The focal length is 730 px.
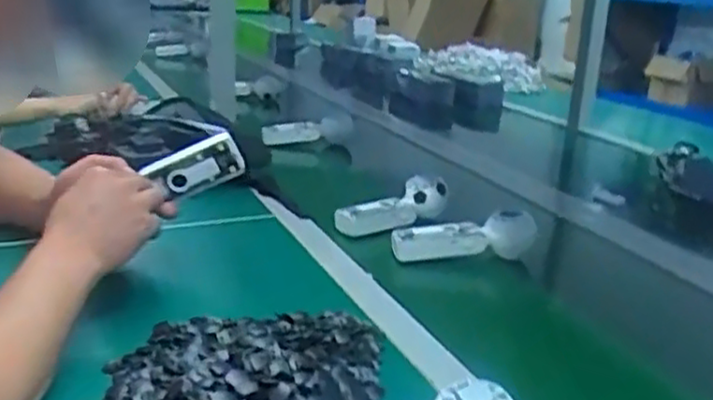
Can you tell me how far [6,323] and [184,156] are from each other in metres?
0.288

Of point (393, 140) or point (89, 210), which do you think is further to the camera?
point (393, 140)

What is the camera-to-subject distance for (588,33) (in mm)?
1444

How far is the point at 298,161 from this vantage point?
1310 mm

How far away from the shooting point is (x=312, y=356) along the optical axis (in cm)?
60.5

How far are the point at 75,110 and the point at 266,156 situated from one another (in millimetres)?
330

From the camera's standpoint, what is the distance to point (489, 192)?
1070mm

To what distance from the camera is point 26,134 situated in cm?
125.1

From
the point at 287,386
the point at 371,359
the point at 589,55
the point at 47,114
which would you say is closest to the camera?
the point at 287,386

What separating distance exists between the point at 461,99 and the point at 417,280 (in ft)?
3.042

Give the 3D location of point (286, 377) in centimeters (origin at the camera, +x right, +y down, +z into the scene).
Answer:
(-5.5, 13.9, 57.1)

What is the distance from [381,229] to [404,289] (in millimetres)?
124

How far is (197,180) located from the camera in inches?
30.41

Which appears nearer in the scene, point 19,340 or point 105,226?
point 19,340

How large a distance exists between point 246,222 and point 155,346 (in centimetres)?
29.0

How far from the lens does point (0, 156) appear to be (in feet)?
3.175

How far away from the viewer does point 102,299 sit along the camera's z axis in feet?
2.278

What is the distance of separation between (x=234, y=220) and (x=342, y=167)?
0.447 metres

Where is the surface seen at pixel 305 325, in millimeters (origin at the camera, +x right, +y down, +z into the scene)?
(-46, 113, 651)

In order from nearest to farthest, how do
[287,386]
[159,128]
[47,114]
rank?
[287,386], [159,128], [47,114]

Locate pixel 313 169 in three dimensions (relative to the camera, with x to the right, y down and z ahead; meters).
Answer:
(-0.076, -0.055, 1.305)

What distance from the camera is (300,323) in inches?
25.86

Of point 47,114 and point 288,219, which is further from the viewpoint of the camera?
point 47,114
